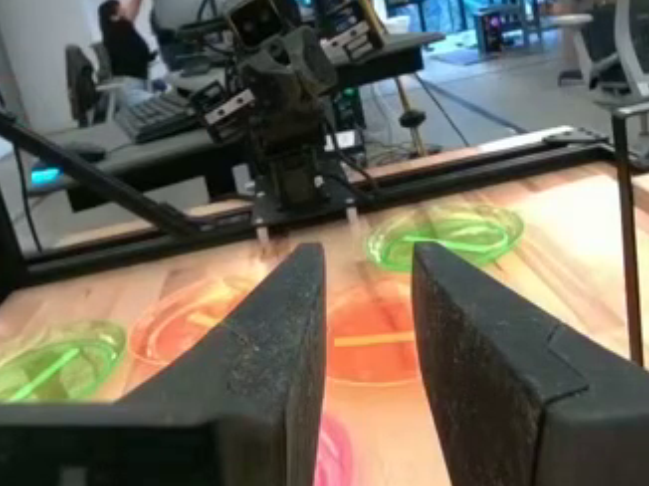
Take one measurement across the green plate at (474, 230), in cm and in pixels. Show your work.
Actual size: about 15.7 cm
Opposite edges: (366, 244), (522, 228)
Apparent size = sqrt((522 - 366)^2 + (244 - 228)^2) = 157 px
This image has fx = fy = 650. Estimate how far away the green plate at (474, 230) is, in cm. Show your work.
Distance from the camera = focal length * actual size / apparent size = 650 * 15.7 / 157 = 65.0 cm
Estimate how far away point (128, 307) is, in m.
0.646
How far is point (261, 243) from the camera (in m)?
0.739
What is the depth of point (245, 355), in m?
0.066
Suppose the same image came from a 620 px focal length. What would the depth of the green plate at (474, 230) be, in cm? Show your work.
Distance from the camera = focal length * actual size / apparent size = 620 * 15.7 / 157 = 62.0 cm
